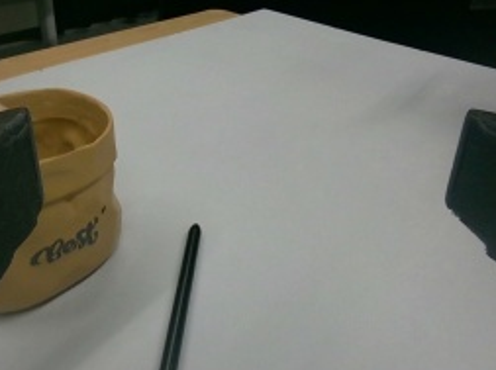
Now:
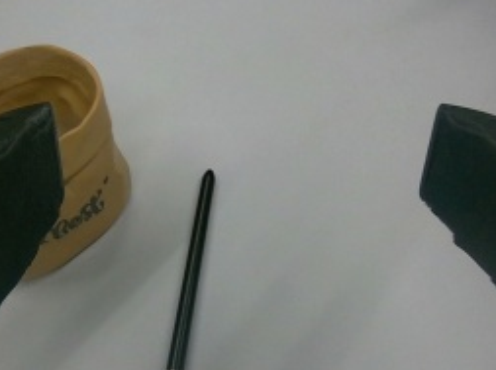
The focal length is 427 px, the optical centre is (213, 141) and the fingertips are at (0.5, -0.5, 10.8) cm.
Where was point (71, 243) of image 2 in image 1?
[62, 272]
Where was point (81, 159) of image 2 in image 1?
[86, 177]
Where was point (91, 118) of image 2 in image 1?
[97, 144]
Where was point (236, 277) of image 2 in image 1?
[224, 316]
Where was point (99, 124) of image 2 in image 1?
[105, 151]
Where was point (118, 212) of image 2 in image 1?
[107, 253]
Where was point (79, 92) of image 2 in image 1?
[85, 132]
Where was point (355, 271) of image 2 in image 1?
[340, 314]
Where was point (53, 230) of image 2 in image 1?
[48, 249]
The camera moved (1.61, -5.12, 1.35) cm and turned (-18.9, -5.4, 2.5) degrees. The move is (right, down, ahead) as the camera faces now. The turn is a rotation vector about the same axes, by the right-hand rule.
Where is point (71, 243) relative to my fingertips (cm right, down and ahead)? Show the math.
In image 1: (62, 272)
Lens distortion: small
With the camera's turn undone = (62, 272) rotated by (18.9, 5.4, -2.5) degrees = (114, 131)
Parallax in y = 131 - 243 = -112 px
Pixels from centre = 131 - 141 = -10 px
Depth = (focal length * move down - pixels from centre * move ahead) / parallax = (427 * (-5.12) - (-10) * 1.35) / (-112) = (-2186.24 - (-13.5)) / (-112) = -2172.74 / (-112) = 19.4 cm
Right of the camera = (x - centre x) * depth / focal length = (71 - 213) * 19.4 / 427 = -6.5 cm
Down from the camera = (y - centre y) * depth / focal length = (243 - 141) * 19.4 / 427 = 4.6 cm
From the fingertips = (right, down, depth) - fingertips = (-6.5, 4.6, 19.4) - (0.5, -0.5, 10.8) = (-7.0, 5.1, 8.6) cm
Would closing now pinch that exact spot? no
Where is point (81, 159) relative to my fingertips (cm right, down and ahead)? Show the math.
In image 1: (86, 177)
Lens distortion: small
With the camera's turn undone = (86, 177) rotated by (18.9, 5.4, -2.5) degrees = (125, 39)
Parallax in y = 39 - 159 = -120 px
Pixels from centre = 39 - 141 = -102 px
Depth = (focal length * move down - pixels from centre * move ahead) / parallax = (427 * (-5.12) - (-102) * 1.35) / (-120) = (-2186.24 - (-137.7)) / (-120) = -2048.54 / (-120) = 17.1 cm
Right of the camera = (x - centre x) * depth / focal length = (81 - 213) * 17.1 / 427 = -5.3 cm
Down from the camera = (y - centre y) * depth / focal length = (159 - 141) * 17.1 / 427 = 0.7 cm
From the fingertips = (right, down, depth) - fingertips = (-5.3, 0.7, 17.1) - (0.5, -0.5, 10.8) = (-5.8, 1.2, 6.3) cm
Would closing now pinch that exact spot? no
